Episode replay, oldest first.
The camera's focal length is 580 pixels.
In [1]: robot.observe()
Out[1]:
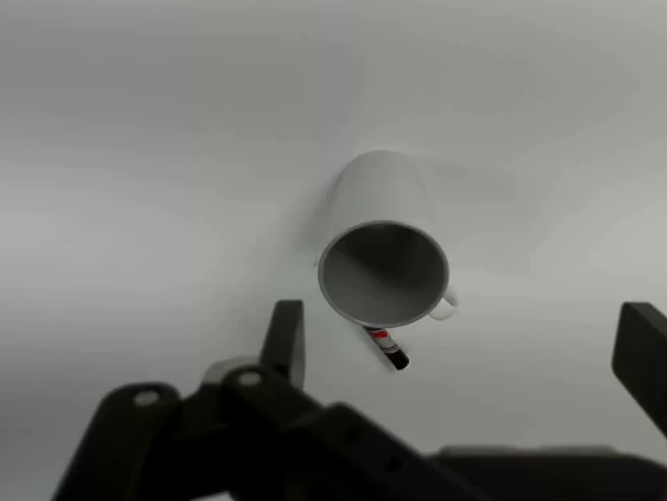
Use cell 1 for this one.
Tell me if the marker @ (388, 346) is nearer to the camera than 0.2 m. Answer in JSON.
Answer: {"result": false}
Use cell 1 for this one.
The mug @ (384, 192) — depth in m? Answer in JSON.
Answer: {"result_m": 0.381}
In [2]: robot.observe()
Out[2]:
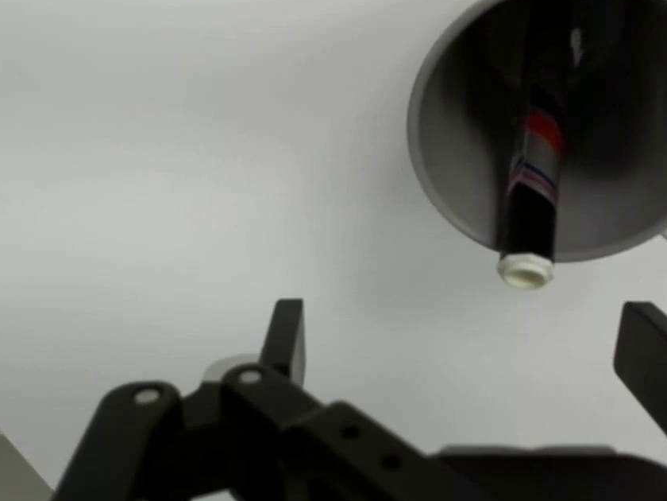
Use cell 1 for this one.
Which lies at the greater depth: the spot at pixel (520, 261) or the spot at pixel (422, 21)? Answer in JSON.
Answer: {"result": "spot at pixel (520, 261)"}
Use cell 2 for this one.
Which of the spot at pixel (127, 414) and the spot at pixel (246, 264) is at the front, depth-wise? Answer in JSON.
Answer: {"result": "spot at pixel (127, 414)"}
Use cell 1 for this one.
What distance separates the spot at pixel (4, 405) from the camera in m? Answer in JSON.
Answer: {"result_m": 0.660}
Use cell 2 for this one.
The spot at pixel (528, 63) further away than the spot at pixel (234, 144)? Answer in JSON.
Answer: {"result": false}
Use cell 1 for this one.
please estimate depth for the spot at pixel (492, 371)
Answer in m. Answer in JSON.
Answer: {"result_m": 0.587}
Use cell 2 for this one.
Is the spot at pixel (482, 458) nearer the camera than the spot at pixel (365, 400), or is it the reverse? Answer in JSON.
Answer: {"result": "spot at pixel (482, 458)"}
